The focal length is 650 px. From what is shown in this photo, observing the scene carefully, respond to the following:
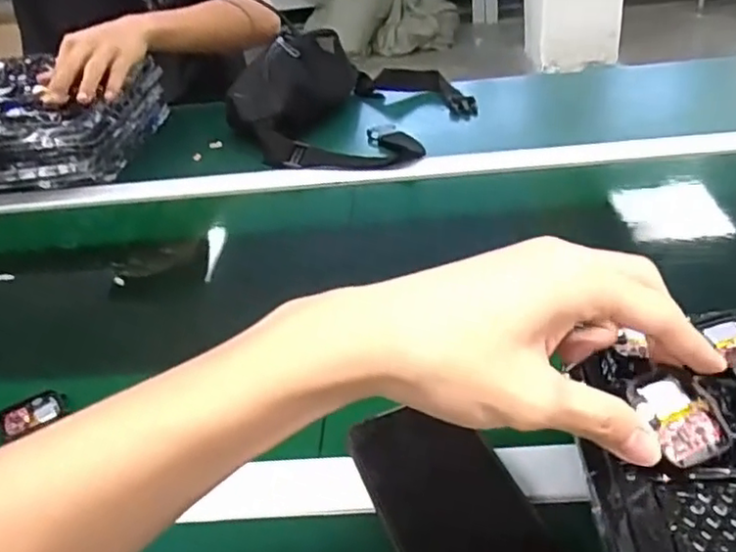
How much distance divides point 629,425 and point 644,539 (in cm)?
4.4

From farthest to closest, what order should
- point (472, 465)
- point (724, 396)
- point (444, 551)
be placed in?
point (472, 465) > point (444, 551) > point (724, 396)

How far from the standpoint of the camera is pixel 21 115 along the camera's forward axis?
0.753m

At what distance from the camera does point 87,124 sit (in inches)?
30.69

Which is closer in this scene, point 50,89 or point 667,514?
point 667,514

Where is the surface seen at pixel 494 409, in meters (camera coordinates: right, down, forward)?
(0.048, 0.051, 0.248)

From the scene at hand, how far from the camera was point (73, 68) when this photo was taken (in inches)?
30.31

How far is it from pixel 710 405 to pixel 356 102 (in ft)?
2.708

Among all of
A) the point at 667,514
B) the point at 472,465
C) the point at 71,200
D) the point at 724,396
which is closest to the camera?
the point at 667,514

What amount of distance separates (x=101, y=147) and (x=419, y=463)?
0.608 m

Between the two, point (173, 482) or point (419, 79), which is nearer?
point (173, 482)

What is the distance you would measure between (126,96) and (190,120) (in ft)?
0.464

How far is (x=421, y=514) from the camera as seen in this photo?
1.205ft

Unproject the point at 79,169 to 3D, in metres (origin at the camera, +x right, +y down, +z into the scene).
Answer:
(-0.344, -0.127, 0.800)

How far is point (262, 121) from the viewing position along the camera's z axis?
81.8 centimetres

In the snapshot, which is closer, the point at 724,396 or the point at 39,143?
the point at 724,396

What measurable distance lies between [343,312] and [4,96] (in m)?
0.732

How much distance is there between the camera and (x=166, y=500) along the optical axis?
0.771 feet

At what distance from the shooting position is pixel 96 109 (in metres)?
0.786

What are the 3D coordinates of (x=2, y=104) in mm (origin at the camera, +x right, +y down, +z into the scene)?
(-433, -204, 799)

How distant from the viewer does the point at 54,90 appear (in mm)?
762

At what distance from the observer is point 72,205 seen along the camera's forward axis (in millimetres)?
755

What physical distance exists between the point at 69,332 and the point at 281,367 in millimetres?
1102
